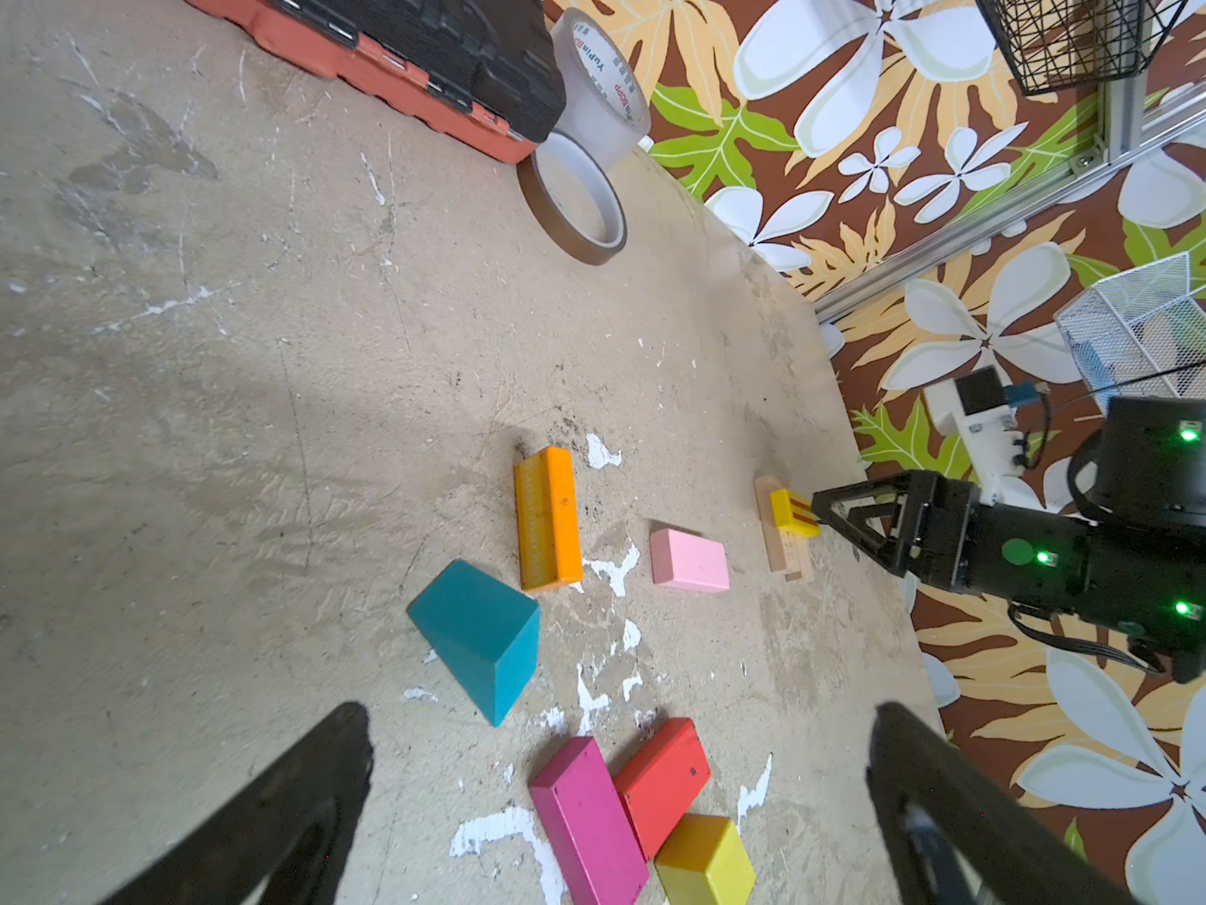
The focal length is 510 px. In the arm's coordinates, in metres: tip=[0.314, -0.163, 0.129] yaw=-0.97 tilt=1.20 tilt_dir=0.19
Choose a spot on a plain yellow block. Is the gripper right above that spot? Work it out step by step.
Plain yellow block: pixel (707, 863)
Going straight down, the gripper lands at: (350, 764)
Error right in the image ≈ 0.153 m
Error up in the image ≈ -0.033 m
Image right, in the arm's axes = (cos(yaw), sin(yaw)) = (cos(-0.97), sin(-0.97)) = (0.565, -0.825)
Image up, in the arm's axes = (-sin(yaw), cos(yaw)) = (0.825, 0.565)
Move = error right * image right + error up * image up = 0.153 * (0.565, -0.825) + (-0.033) * (0.825, 0.565) = (0.059, -0.145) m
Target = tip + move = (0.314, -0.163) + (0.059, -0.145) = (0.373, -0.308) m
Distance to move = sqrt(0.059^2 + (-0.145)^2) = 0.157 m
Lined up (within 0.02 m)? 0.157 >= 0.02, so no
